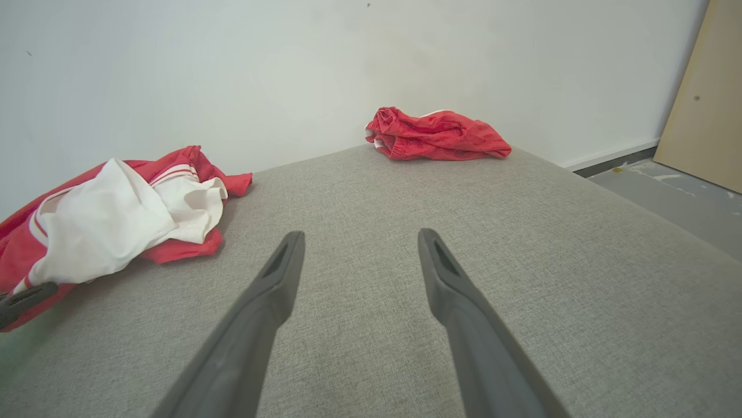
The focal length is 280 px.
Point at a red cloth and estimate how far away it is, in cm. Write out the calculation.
Position in the image: (442, 135)
Opposite edges: (437, 159), (440, 110)
Size in the image = sqrt((440 - 437)**2 + (159 - 110)**2) = 49 px
Real size ~ 6.0 cm
Depth = focal length * real size / size in the image = 280 * 6.0 / 49 = 34.3 cm
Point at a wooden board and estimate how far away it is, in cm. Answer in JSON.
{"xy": [684, 151], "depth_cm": 79.7}
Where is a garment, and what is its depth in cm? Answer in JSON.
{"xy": [137, 208], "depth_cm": 27.1}
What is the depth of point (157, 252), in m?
0.247
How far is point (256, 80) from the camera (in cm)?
52.7
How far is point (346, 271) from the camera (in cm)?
22.7
